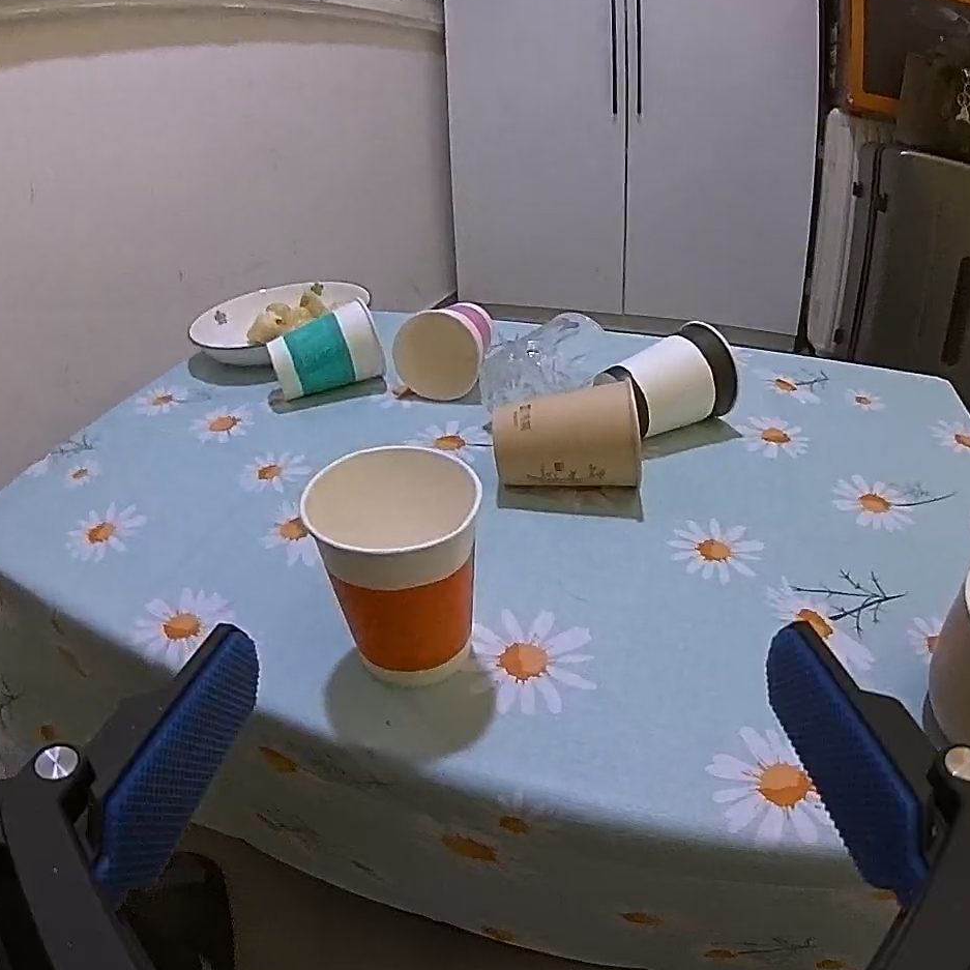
Tell me the actual length of the orange-banded paper cup at (386, 513). Tell me briefly.
Roughly 10.4 cm at its longest.
